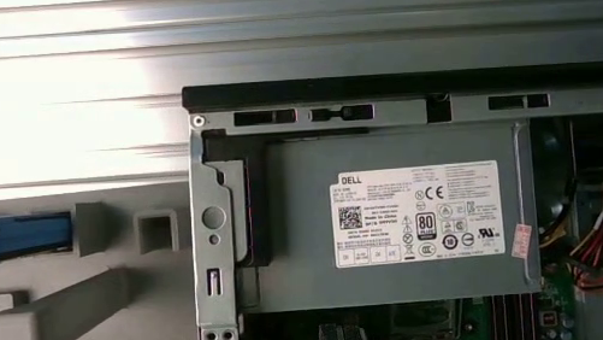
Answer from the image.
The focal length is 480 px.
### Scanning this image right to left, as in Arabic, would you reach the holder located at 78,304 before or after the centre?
after

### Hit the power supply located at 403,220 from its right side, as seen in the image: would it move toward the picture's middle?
yes

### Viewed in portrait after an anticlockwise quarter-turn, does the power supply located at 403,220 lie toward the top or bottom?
top

